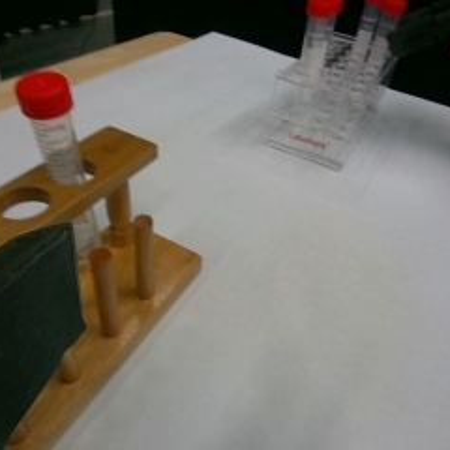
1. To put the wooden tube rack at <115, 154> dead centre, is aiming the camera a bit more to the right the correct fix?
No
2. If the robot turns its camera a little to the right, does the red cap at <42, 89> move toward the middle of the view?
No
